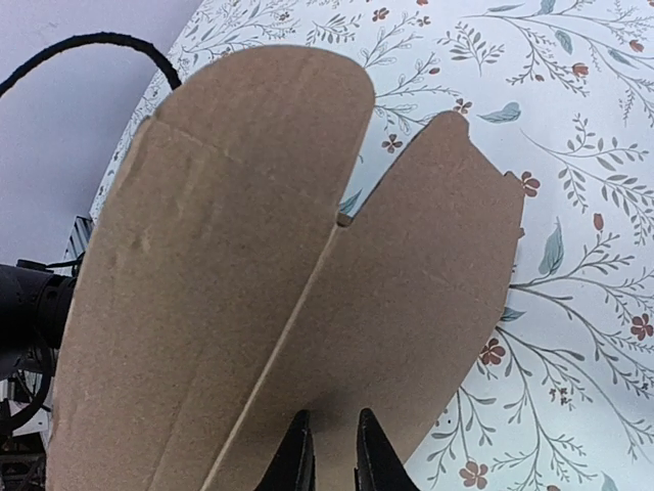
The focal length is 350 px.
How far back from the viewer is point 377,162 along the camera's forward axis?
23.2 centimetres

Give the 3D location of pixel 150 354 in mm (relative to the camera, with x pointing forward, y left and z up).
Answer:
(71, 41, -26)

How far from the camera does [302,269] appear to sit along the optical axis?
86 millimetres

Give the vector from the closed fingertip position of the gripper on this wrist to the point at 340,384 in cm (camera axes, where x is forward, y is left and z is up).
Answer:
(1.1, -0.3, 0.8)

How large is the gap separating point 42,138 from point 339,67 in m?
0.598

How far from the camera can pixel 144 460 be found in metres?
0.073

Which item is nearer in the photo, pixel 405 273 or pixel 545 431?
pixel 405 273

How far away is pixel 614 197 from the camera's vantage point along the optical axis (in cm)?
14.7

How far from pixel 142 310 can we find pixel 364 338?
6.5 cm

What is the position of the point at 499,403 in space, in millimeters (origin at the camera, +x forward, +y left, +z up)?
(161, -93, -87)

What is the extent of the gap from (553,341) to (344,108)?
0.524 ft

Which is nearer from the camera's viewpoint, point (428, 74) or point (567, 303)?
point (567, 303)

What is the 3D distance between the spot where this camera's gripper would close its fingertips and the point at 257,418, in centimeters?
2.2

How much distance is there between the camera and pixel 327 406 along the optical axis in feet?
0.338

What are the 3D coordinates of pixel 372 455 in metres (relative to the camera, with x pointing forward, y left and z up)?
(0.067, -0.010, -0.047)

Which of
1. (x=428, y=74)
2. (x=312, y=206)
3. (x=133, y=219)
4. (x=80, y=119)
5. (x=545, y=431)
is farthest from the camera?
(x=80, y=119)

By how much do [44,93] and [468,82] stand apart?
592mm

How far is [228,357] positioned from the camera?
0.268 feet

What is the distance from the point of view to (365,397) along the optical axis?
11.2 centimetres

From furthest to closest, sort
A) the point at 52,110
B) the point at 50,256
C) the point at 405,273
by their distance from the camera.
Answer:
the point at 50,256 > the point at 52,110 > the point at 405,273

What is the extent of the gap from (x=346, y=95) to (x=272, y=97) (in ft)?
0.065

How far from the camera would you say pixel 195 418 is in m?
0.080

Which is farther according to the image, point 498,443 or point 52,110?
point 52,110

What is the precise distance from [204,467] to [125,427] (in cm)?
2.9

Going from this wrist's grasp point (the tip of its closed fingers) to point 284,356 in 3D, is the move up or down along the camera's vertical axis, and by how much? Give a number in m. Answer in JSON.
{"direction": "up", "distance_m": 0.022}

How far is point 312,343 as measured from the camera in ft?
0.309

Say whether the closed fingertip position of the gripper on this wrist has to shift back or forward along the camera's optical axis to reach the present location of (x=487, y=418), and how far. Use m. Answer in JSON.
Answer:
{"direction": "forward", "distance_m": 0.069}
